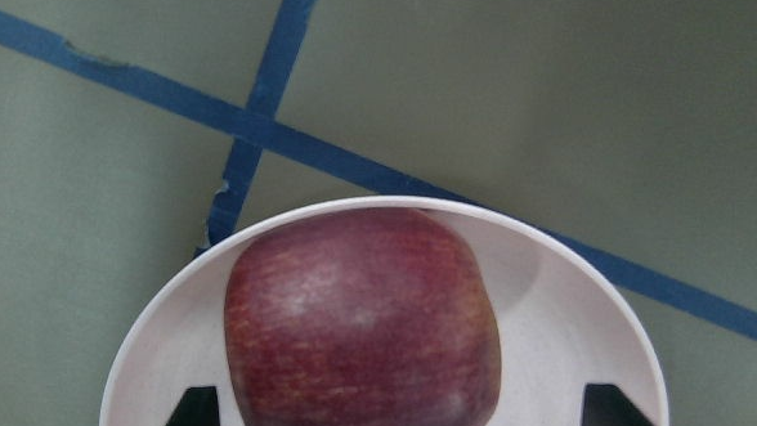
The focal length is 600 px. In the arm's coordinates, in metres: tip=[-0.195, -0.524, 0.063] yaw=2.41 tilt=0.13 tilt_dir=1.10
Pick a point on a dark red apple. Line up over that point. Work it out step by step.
Dark red apple: at (363, 339)
Spot straight below the gripper: (398, 402)
Gap right in the image: about -0.009 m
Gap up in the image: about 0.026 m
Image right, in the arm's axes = (cos(yaw), sin(yaw)) = (cos(2.41), sin(2.41)) = (-0.744, 0.668)
Image up, in the arm's axes = (-sin(yaw), cos(yaw)) = (-0.668, -0.744)
Move = gap right * image right + gap up * image up = -0.009 * (-0.744, 0.668) + 0.026 * (-0.668, -0.744) = (-0.011, -0.025) m
New position = tip + move = (-0.195, -0.524) + (-0.011, -0.025) = (-0.206, -0.549) m
Distance to move = sqrt((-0.011)^2 + (-0.025)^2) = 0.027 m
Lined up to begin with (within 0.02 m)? 0.027 >= 0.02, so no
